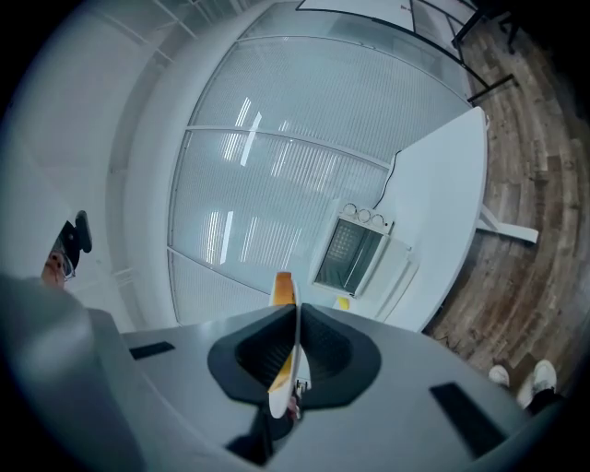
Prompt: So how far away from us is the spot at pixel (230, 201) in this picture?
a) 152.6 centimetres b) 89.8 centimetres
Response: b) 89.8 centimetres

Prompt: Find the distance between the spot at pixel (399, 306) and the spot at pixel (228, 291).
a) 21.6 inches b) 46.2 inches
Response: b) 46.2 inches

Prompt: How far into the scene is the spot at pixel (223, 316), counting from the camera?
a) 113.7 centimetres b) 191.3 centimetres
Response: a) 113.7 centimetres

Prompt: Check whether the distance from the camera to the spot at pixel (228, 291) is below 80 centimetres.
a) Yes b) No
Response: b) No

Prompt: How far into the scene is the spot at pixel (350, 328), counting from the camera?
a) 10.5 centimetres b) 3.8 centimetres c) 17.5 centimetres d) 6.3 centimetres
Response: d) 6.3 centimetres

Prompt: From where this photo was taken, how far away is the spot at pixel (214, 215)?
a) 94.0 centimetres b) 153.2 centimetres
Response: a) 94.0 centimetres

